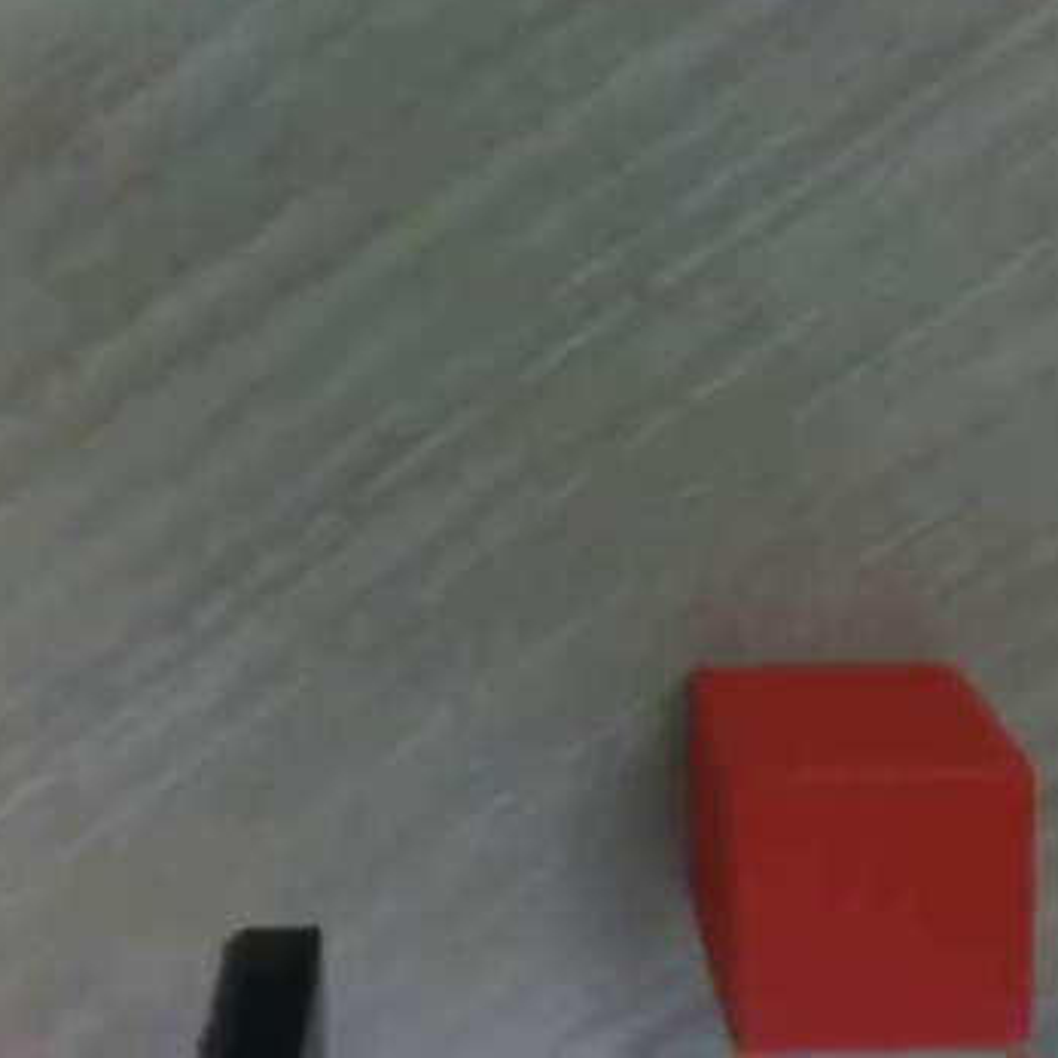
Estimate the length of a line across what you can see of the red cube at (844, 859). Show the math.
True span ~ 3.2 cm
Opposite edges: (690, 861), (1034, 857)
Span in pixels = sqrt((1034 - 690)**2 + (861 - 857)**2) = 344 px
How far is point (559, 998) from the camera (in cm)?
18.7
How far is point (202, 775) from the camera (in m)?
0.183
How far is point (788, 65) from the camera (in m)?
0.171
